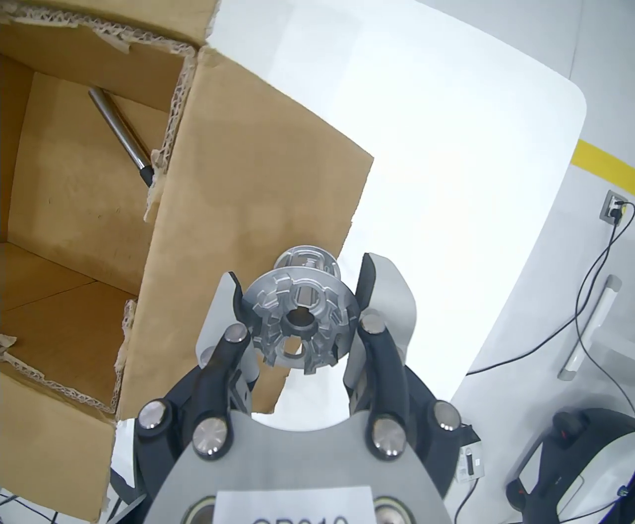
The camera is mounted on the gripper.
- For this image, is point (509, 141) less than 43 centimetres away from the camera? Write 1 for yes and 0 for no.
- 1
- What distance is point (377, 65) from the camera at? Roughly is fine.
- 25 centimetres
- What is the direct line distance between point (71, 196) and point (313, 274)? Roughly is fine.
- 36 centimetres
